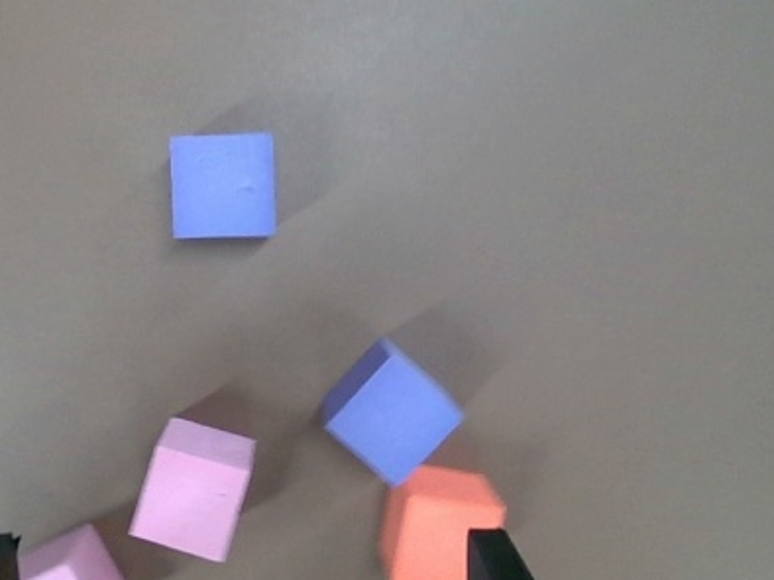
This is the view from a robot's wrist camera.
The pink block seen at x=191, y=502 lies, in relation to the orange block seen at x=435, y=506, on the left side of it in the image.
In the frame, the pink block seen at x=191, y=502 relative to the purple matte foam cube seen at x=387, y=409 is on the left.
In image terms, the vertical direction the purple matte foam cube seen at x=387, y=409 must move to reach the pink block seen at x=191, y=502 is down.
